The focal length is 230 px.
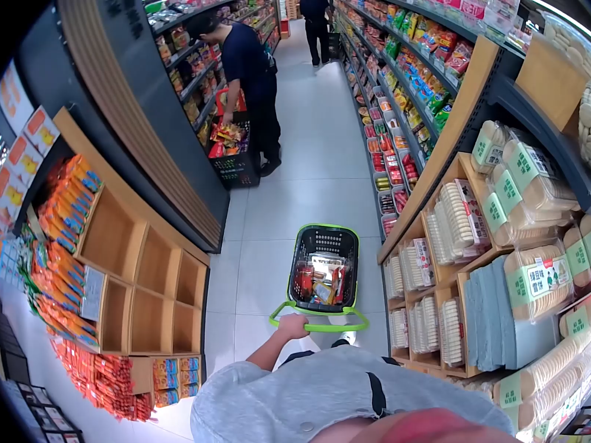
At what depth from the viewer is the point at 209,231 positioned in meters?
1.529

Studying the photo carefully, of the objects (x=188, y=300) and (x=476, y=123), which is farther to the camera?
(x=188, y=300)

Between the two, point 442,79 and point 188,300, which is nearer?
point 442,79

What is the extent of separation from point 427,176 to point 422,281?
48.0 centimetres

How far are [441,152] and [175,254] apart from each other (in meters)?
1.486

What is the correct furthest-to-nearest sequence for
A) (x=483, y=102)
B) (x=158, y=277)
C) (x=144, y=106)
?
(x=158, y=277) → (x=144, y=106) → (x=483, y=102)

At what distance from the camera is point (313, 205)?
77.25 inches

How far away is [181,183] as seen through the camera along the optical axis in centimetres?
112.6

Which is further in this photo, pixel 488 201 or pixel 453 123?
pixel 453 123

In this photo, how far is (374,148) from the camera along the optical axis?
178.2 centimetres

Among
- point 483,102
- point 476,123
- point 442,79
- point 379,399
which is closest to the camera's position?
point 379,399

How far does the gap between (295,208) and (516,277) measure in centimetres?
175.9

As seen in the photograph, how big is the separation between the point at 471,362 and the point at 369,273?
1.096 m

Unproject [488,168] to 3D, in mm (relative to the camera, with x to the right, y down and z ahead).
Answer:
(555, -163, 471)

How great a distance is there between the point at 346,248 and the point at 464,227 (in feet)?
2.804

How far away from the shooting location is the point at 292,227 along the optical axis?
74.38 inches

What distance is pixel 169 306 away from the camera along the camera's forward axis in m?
1.123

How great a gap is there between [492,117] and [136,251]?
1474 mm

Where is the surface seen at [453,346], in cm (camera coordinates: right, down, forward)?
(51.2, 41.3, 53.0)

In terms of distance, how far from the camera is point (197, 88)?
142.1cm

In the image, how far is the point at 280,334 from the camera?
589 mm

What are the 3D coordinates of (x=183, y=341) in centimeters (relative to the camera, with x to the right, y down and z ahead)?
(-81.7, 83.6, 130.8)

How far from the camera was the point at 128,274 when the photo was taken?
2.728 feet
